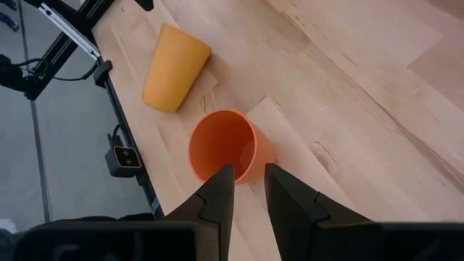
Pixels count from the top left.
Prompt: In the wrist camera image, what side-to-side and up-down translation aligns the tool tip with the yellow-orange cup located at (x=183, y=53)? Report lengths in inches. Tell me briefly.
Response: 3 inches left and 2 inches up, then it's aligned.

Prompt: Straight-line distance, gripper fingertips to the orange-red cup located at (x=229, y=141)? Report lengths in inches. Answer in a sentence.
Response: That's about 7 inches.

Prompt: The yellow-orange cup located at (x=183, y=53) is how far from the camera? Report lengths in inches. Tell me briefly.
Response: Around 14 inches.

